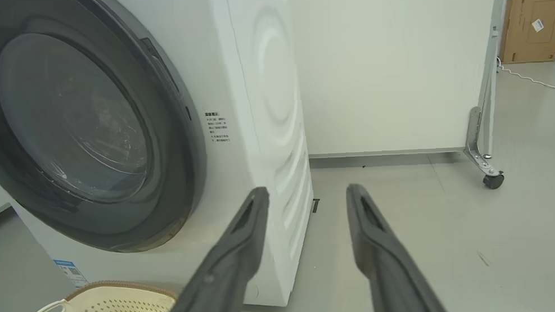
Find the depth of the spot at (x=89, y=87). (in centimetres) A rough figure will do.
49 cm
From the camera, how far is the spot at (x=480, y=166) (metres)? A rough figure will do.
0.86 m
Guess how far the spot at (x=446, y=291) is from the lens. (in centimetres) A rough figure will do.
56 cm
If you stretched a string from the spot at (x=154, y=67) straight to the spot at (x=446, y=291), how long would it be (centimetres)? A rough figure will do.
68 cm
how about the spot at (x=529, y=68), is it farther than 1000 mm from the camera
yes
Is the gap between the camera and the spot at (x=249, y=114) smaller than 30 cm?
no
